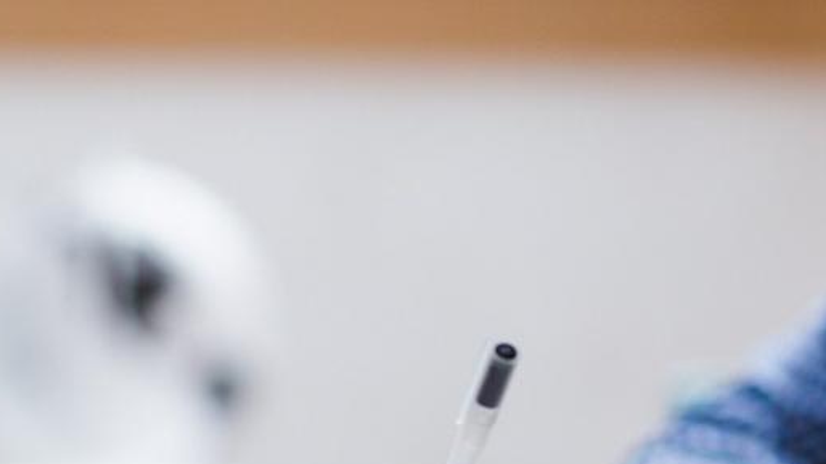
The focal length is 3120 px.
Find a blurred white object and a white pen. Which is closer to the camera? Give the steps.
Blurred white object: at (113, 329), depth ≈ 161.0 cm
White pen: at (474, 424), depth ≈ 95.0 cm
Comparison: 95.0 < 161.0
Closer to the camera: white pen
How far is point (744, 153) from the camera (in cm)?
238.1
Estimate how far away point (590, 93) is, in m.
2.415
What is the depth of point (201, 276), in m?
1.614
